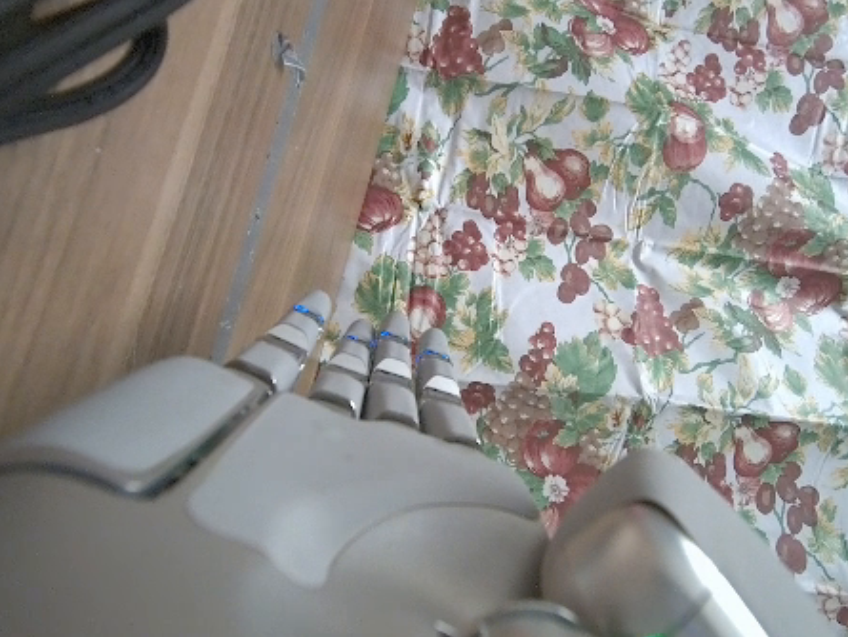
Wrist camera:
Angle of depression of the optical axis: 1 deg
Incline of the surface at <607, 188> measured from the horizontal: 87 deg
